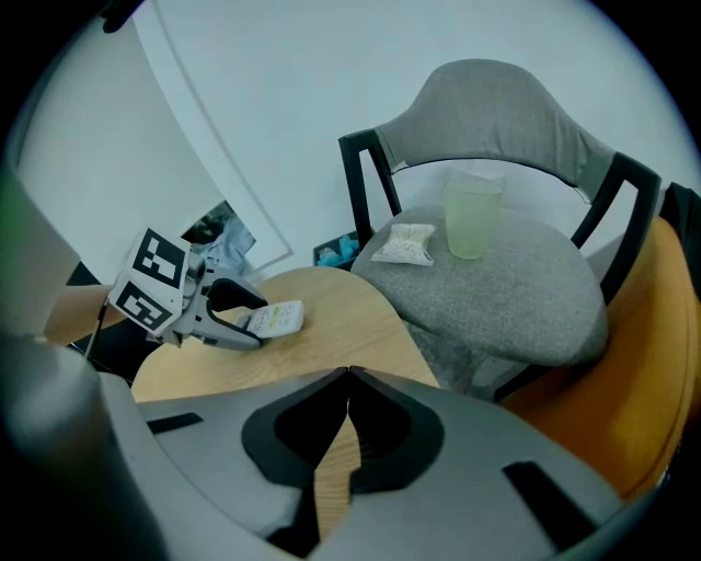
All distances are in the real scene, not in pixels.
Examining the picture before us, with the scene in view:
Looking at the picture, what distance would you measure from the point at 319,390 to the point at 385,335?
116 millimetres

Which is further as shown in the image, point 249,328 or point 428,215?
point 428,215

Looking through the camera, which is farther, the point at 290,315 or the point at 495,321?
the point at 290,315

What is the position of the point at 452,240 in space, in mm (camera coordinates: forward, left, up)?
(216, -146, 61)

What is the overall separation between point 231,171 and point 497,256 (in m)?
0.783

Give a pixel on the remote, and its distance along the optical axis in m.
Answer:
(274, 317), 0.215 m

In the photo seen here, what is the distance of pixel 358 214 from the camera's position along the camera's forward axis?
1.044 ft

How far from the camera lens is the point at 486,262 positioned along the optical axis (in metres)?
0.200

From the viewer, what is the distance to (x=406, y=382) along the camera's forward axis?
84mm

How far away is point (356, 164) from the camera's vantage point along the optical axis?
0.873 ft

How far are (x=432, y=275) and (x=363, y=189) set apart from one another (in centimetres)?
21.0

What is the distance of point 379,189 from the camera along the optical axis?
2.135ft

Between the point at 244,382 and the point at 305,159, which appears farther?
the point at 305,159

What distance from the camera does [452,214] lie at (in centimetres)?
18.9

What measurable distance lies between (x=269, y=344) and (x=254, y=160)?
0.622m

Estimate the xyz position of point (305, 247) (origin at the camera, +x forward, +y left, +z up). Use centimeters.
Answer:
(73.9, 21.5, 16.4)

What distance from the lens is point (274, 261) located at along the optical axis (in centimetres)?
73.7

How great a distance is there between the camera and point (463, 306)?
0.172m
